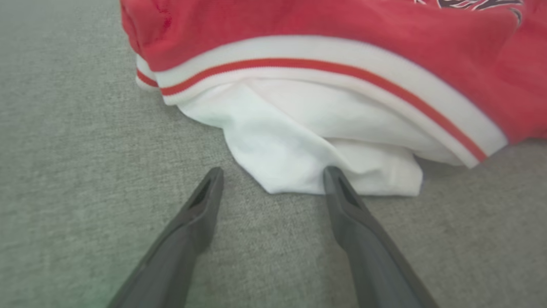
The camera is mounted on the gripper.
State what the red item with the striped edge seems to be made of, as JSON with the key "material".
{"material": "fabric"}
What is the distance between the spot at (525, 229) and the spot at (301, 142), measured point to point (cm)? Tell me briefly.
It comes to 11.1 cm.
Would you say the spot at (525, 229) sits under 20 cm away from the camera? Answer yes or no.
yes
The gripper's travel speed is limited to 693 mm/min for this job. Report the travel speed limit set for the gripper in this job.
The gripper's travel speed limit is 693 mm/min.
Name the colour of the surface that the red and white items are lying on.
The surface is grey.
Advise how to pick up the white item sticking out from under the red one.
Pinch a loose fold gently and lift it slowly so that it doesn't snag or stretch.
